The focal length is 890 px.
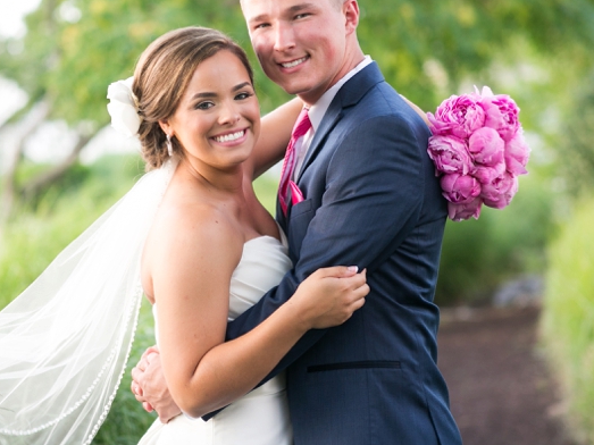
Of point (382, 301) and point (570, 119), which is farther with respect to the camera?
point (570, 119)

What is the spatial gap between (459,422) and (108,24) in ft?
16.6

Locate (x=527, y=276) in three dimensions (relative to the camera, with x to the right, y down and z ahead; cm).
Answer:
(392, 93, 1560)

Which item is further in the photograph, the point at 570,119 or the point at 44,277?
the point at 570,119

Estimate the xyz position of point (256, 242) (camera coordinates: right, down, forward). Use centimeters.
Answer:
(-12, 6, 261)

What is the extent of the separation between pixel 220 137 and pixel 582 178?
31.3 ft

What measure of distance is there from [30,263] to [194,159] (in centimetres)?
388

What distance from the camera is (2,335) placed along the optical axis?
2.98 m

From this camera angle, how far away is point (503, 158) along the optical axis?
2.65 meters

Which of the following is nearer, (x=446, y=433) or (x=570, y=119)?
(x=446, y=433)

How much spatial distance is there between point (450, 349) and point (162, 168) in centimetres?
820

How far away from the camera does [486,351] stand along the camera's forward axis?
10.3m

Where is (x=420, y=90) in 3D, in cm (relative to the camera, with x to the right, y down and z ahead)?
(133, -143, 981)

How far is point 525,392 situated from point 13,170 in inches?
274

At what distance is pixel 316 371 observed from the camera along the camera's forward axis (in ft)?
8.20

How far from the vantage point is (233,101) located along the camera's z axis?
2.59 meters

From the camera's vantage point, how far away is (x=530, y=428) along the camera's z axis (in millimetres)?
7252

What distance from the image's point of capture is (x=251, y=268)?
8.37 ft

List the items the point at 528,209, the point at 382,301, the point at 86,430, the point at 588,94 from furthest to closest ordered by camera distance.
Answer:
1. the point at 528,209
2. the point at 588,94
3. the point at 86,430
4. the point at 382,301

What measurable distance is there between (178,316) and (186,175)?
1.62 feet

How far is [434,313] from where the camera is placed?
103 inches

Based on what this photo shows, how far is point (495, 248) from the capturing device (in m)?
15.5

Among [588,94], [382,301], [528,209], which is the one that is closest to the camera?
[382,301]
